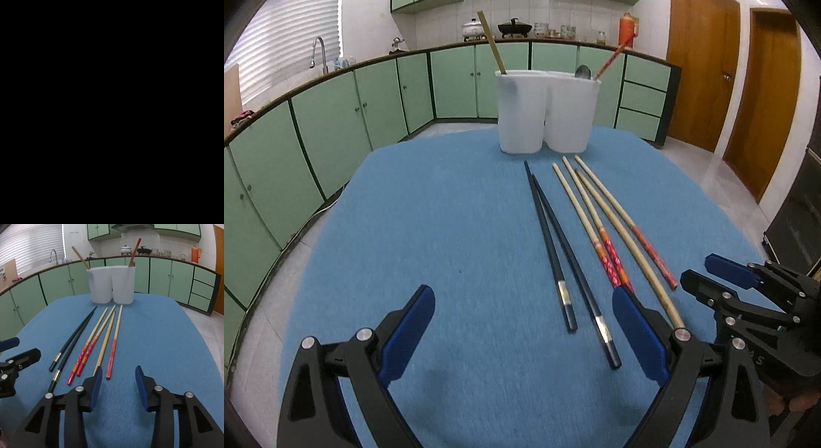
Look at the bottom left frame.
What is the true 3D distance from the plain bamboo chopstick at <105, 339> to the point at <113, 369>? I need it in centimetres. 6.4 cm
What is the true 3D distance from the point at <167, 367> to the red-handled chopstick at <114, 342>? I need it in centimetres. 9.9 cm
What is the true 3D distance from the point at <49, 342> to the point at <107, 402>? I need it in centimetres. 18.6 cm
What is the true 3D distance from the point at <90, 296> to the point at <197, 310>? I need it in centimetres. 174.0 cm
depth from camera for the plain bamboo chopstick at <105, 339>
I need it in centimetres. 19.6 cm
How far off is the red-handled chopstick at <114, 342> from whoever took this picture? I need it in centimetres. 18.7 cm
